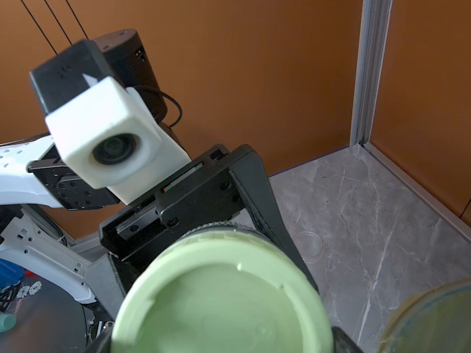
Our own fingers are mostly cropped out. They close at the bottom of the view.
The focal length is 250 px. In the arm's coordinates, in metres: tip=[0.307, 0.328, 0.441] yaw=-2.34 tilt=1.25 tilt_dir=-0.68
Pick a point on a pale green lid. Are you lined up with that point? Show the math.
Pale green lid: at (221, 337)
Spot straight below the gripper: (224, 341)
Error right in the picture ≈ 0.001 m
Error up in the picture ≈ -0.001 m
Picture right, in the arm's axes = (cos(yaw), sin(yaw)) = (cos(-2.34), sin(-2.34)) = (-0.696, -0.718)
Picture up, in the arm's axes = (-sin(yaw), cos(yaw)) = (0.718, -0.696)
Move = error right × picture right + error up × picture up = 0.001 × (-0.696, -0.718) + (-0.001) × (0.718, -0.696) = (-0.001, 0.000) m
New position = tip + move = (0.307, 0.328) + (-0.001, 0.000) = (0.306, 0.328) m
Length of the move = √((-0.001)² + 0.000²) = 0.001 m
Lined up (within 0.02 m)? 0.001 < 0.02, so yes
